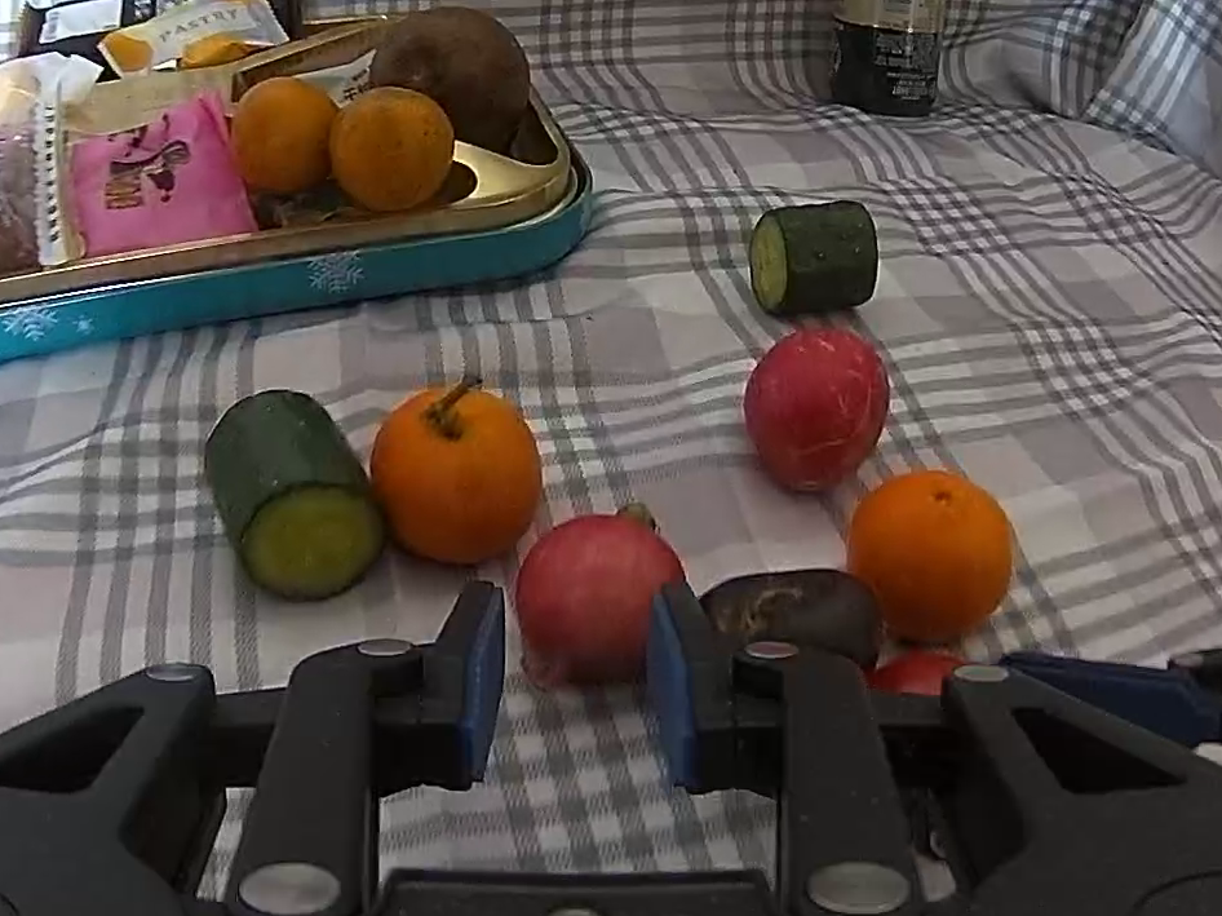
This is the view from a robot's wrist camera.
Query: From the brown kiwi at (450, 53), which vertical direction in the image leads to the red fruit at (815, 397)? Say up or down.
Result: Down
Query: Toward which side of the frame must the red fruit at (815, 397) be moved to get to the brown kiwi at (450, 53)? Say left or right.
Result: Left
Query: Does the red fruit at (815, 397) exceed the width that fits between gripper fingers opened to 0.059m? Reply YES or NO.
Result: NO
